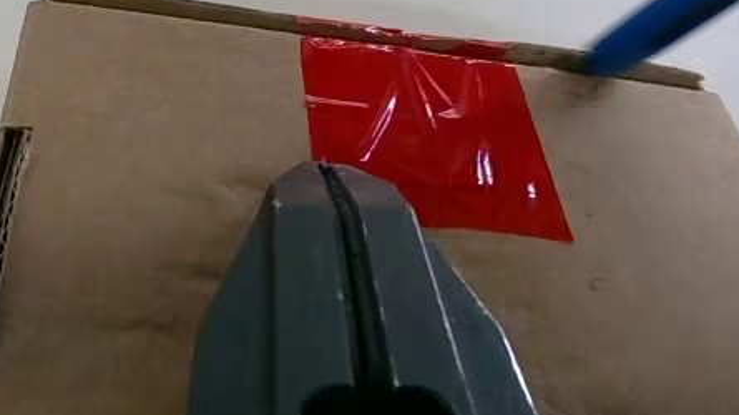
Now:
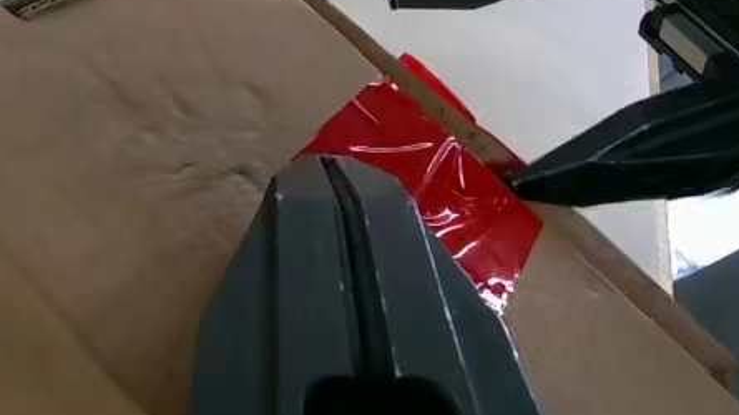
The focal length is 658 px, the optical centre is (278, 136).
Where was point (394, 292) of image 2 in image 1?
on the gripper
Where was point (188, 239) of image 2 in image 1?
moved
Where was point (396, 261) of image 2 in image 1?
on the gripper
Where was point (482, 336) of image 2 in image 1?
on the gripper
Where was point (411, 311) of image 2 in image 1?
on the gripper
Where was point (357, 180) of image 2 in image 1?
on the gripper
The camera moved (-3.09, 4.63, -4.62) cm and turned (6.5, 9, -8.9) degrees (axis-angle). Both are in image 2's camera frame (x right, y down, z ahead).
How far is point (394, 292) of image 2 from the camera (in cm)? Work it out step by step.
In image 1: it moves with the camera, so can't triangulate
Depth by eye ≈ 6.4 cm
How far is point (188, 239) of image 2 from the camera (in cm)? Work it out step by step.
In image 1: it moved, so can't triangulate
Depth by eye ≈ 9.4 cm
